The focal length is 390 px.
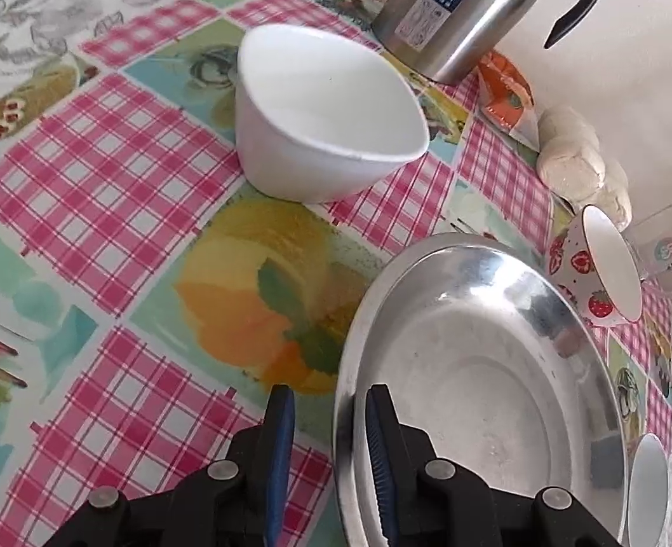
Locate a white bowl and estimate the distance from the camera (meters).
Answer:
[328,113], 0.258 meters

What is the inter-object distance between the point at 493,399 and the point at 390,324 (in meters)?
0.085

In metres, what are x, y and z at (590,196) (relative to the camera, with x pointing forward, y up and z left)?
(0.380, 0.094, -0.297)

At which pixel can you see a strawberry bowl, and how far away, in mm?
[608,265], 327 mm

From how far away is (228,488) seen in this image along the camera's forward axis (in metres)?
0.065

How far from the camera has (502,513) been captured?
6.6 cm

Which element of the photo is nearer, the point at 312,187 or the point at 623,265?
the point at 312,187

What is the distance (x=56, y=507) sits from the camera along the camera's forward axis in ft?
0.350

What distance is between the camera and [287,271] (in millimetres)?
207

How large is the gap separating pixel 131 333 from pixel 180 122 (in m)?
0.134

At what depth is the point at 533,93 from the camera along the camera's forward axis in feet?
1.576

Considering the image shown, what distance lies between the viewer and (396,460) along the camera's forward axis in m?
0.080

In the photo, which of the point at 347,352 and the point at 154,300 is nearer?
the point at 347,352

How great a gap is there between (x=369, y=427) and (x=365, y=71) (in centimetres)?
21.8

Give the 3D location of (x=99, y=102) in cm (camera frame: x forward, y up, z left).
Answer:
(19.5, 10.9, 14.6)

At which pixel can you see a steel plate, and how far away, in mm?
(480, 400), 197 mm

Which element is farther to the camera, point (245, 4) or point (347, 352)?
point (245, 4)

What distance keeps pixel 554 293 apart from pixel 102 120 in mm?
305

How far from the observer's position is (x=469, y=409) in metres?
0.190

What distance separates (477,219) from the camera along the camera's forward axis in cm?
30.3
